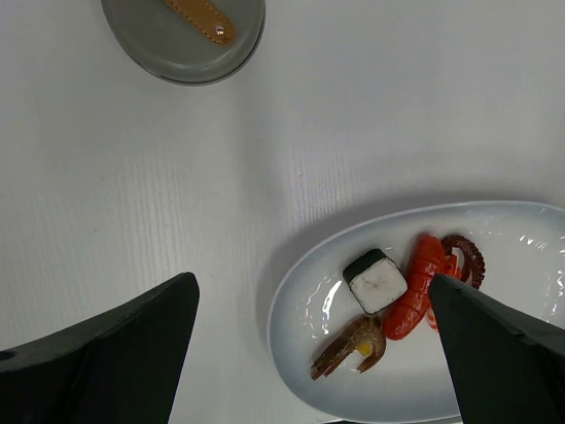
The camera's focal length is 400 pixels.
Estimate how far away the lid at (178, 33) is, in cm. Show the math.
Real size ≈ 9.9 cm
Endpoints: (113, 33), (261, 33)
Size in the image = 261 - 113 = 148 px
Distance from the camera = focal length · real size / size in the image = 400 · 9.9 / 148 = 26.8 cm
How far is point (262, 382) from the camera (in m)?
0.35
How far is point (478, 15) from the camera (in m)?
0.32
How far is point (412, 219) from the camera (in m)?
0.33
